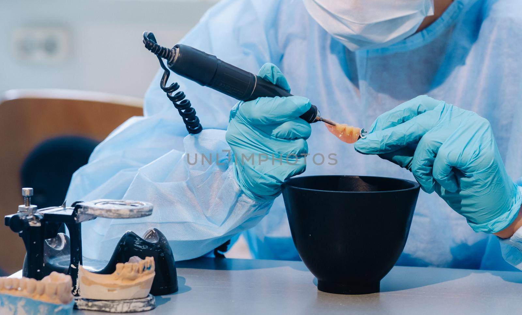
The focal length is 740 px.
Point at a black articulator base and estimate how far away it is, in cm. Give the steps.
Pixel: (119, 254)
Edges: (25, 260), (174, 262)
Apparent span = √((174 − 25)² + (262 − 260)²) = 149 px
True span ≈ 12.8 cm
Depth = focal length × true span ÷ apparent span = 740 × 12.8 ÷ 149 = 63.6 cm
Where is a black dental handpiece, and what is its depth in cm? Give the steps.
Pixel: (222, 76)
Edges: (143, 42), (334, 123)
Apparent span = √((334 − 143)² + (123 − 42)²) = 207 px
True span ≈ 18.8 cm
Depth = focal length × true span ÷ apparent span = 740 × 18.8 ÷ 207 = 67.2 cm
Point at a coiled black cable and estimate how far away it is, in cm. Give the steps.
Pixel: (173, 87)
Edges: (147, 32), (196, 133)
Apparent span = √((196 − 147)² + (133 − 32)²) = 112 px
True span ≈ 11.2 cm
Depth = focal length × true span ÷ apparent span = 740 × 11.2 ÷ 112 = 74.0 cm
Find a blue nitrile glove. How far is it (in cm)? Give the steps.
Pixel: (268, 139)
Edges: (259, 198), (279, 70)
Apparent span = √((279 − 259)² + (198 − 70)²) = 130 px
True span ≈ 12.8 cm
Depth = focal length × true span ÷ apparent span = 740 × 12.8 ÷ 130 = 72.9 cm
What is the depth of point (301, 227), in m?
0.639
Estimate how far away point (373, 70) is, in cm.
93.2
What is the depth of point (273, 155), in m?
0.730
